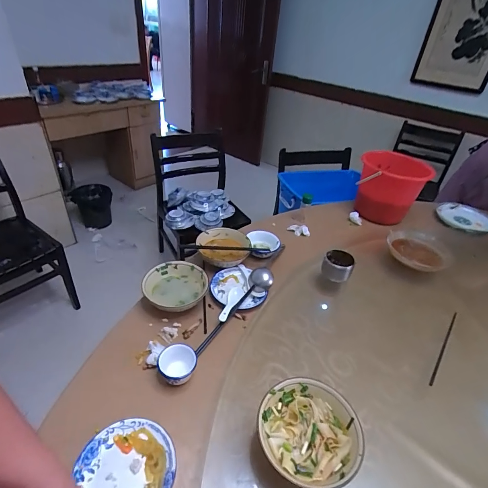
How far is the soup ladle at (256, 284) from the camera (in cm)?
79.0
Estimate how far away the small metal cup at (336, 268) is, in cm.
87.3
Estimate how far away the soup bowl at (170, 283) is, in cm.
80.1
